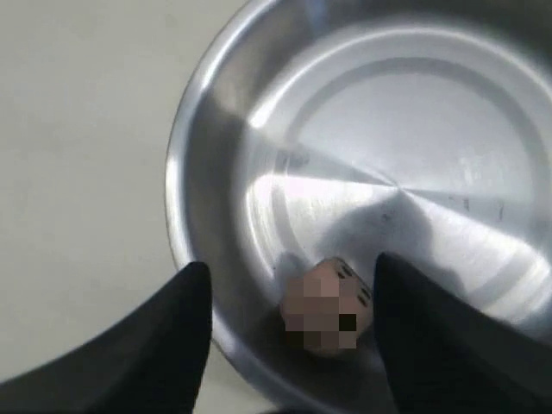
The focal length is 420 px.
the point at (116, 317) depth value (m)	0.217
lens-to-point at (498, 109) distance (m)	0.180
the point at (348, 373) or the point at (152, 102) in front	point at (348, 373)
the point at (543, 147) depth (from camera) (m)	0.172
line length the point at (498, 109) to the point at (152, 102) (m)	0.165
dist the point at (468, 130) to the point at (116, 317) (m)	0.189
the point at (212, 85) camera distance (m)	0.173
